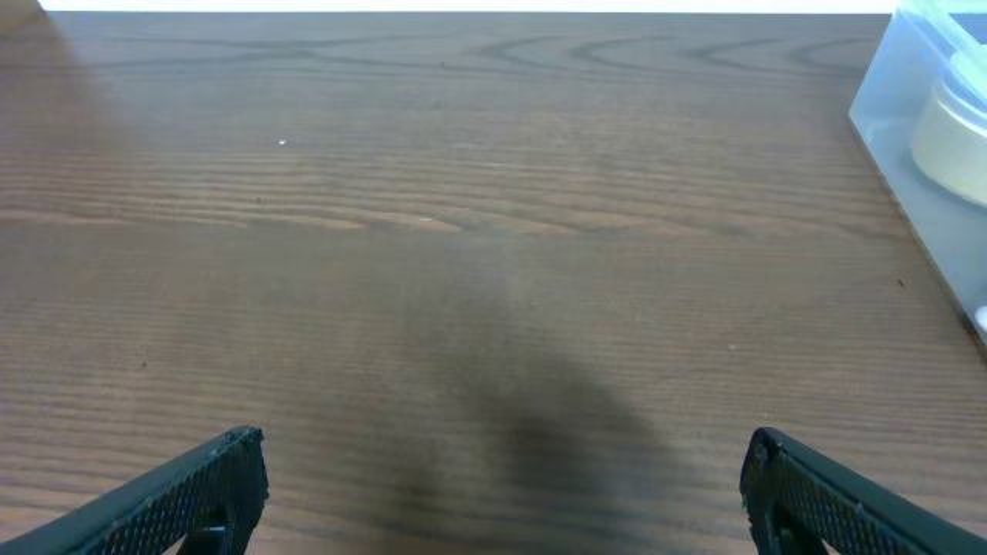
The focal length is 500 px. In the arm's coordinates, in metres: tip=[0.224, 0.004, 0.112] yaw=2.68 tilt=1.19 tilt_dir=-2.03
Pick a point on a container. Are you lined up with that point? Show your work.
Container: at (919, 102)
Going straight down, the gripper lands: below the picture
Offset right in the picture ≈ 0.279 m
Offset up in the picture ≈ 0.270 m
Picture right, in the arm's axes = (cos(yaw), sin(yaw)) = (cos(2.68), sin(2.68)) = (-0.895, 0.445)
Picture up, in the arm's axes = (-sin(yaw), cos(yaw)) = (-0.445, -0.895)
Move = offset right × picture right + offset up × picture up = 0.279 × (-0.895, 0.445) + 0.270 × (-0.445, -0.895) = (-0.370, -0.117) m
Target = tip + move = (0.224, 0.004) + (-0.370, -0.117) = (-0.146, -0.113) m
Distance to move = √((-0.370)² + (-0.117)²) = 0.388 m
Lined up (within 0.02 m)? 0.388 ≥ 0.02, so no
